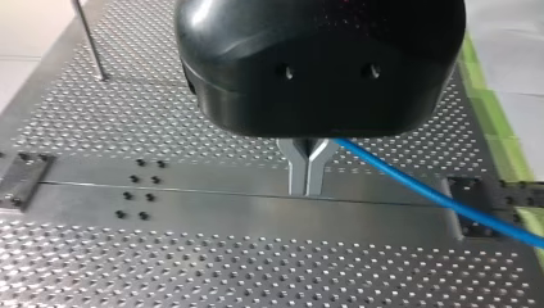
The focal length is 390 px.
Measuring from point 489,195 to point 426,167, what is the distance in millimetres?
92

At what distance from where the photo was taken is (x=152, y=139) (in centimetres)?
60.7

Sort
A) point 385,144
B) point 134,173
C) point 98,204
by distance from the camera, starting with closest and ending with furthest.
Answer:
point 98,204
point 134,173
point 385,144

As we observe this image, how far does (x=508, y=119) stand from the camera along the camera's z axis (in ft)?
2.16

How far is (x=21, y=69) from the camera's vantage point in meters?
1.69

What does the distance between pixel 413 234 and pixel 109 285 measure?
382 mm

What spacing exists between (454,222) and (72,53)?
72.8cm

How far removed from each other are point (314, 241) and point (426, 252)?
141 millimetres

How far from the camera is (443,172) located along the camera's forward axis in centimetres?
58.0

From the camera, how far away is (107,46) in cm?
76.4

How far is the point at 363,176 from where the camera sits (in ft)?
1.87

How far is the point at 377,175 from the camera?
57.3 cm

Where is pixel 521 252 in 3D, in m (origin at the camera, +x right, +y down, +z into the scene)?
(0.312, 0.109, 0.498)

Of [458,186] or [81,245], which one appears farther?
[458,186]

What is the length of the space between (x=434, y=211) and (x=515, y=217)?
0.358ft

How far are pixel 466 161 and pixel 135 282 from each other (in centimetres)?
49.6

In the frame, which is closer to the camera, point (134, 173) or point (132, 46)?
point (134, 173)

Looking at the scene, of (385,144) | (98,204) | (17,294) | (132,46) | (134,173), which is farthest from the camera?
(132,46)

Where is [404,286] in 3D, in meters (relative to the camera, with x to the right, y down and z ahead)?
(0.152, 0.143, 0.463)

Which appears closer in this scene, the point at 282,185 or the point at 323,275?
the point at 323,275

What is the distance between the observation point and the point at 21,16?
1640mm

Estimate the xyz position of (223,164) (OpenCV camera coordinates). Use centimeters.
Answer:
(-7.8, -0.2, 57.7)

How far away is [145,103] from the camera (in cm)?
66.0
